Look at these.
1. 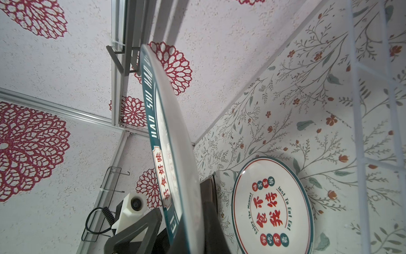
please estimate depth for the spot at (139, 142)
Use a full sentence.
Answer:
From the viewpoint of this photo, the spot at (139, 142) is 0.781 m away.
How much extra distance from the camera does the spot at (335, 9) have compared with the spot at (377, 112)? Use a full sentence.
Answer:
Measured from the camera, the spot at (335, 9) sits behind the spot at (377, 112) by 0.092 m.
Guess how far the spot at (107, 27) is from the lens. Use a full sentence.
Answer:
The camera is separated from the spot at (107, 27) by 0.409 m.
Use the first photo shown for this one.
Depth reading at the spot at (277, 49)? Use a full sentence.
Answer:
Measured from the camera, the spot at (277, 49) is 0.426 m away.
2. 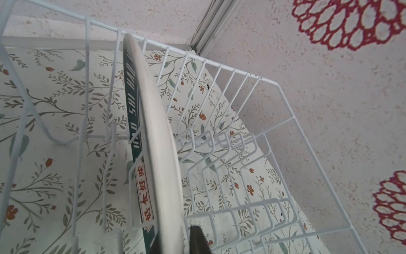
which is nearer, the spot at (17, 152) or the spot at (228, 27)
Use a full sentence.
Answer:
Looking at the spot at (17, 152) and the spot at (228, 27), the camera sits closer to the spot at (17, 152).
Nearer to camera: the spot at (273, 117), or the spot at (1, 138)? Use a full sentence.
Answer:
Checking the spot at (273, 117) against the spot at (1, 138), the one with less depth is the spot at (1, 138).
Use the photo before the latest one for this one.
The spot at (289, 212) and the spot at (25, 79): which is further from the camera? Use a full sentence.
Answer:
Comparing how far the spot at (289, 212) and the spot at (25, 79) are from the camera, the farther is the spot at (25, 79).
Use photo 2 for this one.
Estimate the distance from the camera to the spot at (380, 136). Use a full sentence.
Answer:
Measured from the camera, the spot at (380, 136) is 0.349 m away.
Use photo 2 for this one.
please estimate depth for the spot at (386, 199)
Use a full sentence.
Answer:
Seen from the camera, the spot at (386, 199) lies at a depth of 0.362 m.
